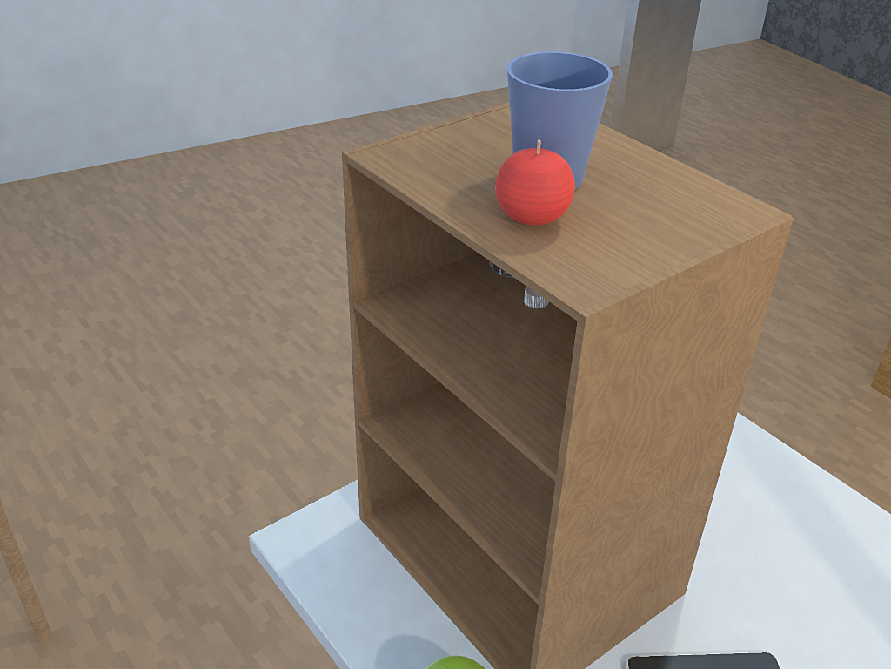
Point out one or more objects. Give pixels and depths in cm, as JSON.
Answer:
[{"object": "cup", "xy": [558, 109], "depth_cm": 69.6}]

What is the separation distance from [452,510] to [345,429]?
4.318ft

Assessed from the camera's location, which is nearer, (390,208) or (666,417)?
(666,417)

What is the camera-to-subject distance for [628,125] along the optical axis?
3.236 m

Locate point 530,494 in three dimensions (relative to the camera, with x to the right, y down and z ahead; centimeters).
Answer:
(8.4, 15.8, 90.4)

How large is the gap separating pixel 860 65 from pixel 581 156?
3.845 metres

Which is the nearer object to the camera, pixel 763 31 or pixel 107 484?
pixel 107 484

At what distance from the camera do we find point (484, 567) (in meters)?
1.024

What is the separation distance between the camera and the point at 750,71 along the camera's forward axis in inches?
161.82

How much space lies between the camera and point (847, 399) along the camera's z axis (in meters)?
2.308

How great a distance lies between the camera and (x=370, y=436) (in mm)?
1010

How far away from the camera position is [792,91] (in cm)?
394.0

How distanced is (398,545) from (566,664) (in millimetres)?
242

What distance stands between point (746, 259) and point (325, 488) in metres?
1.461

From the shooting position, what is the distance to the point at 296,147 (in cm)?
338.6

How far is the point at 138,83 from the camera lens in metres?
3.149

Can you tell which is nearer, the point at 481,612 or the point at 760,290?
the point at 760,290

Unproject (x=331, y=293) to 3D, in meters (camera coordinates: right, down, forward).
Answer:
(-0.327, -0.117, 2.629)
